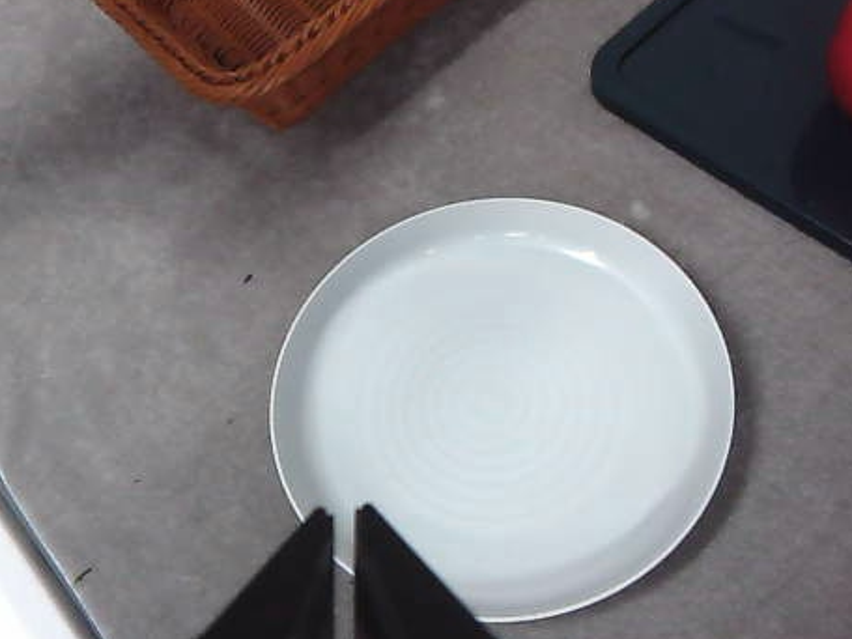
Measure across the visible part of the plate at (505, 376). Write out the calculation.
Actual size ~ 18.4 cm
Opposite edges: (292, 326), (717, 481)
Size in the image = sqrt((717 - 292)**2 + (481 - 326)**2) = 452 px
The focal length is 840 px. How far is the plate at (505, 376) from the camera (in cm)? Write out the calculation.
Distance from the camera = focal length * actual size / size in the image = 840 * 18.4 / 452 = 34.2 cm
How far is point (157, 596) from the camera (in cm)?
35.8
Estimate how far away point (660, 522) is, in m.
0.309
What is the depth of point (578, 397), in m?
0.345
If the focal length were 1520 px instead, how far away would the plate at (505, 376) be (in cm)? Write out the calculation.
Distance from the camera = focal length * actual size / size in the image = 1520 * 18.4 / 452 = 61.9 cm
